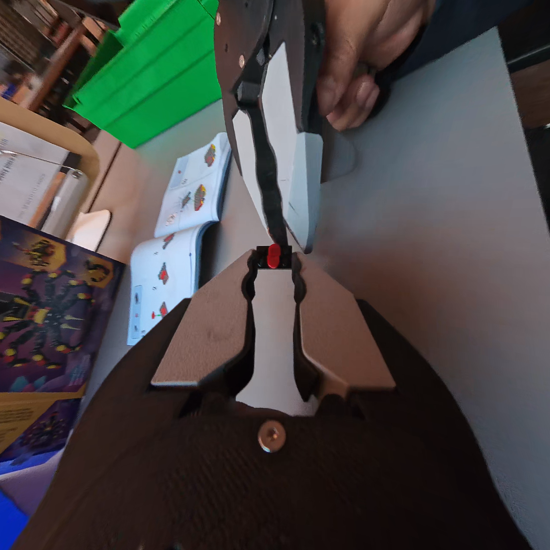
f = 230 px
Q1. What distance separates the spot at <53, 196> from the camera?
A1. 11.7 inches

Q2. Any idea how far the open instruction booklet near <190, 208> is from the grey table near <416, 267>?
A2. 9.2 inches

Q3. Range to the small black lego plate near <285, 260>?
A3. 5.7 inches

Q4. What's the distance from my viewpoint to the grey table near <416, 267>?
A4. 5.5 inches

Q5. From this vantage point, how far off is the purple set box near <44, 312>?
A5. 9.0 inches

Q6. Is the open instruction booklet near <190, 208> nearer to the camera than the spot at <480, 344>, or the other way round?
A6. the spot at <480, 344>

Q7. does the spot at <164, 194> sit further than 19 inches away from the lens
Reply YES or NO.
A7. NO

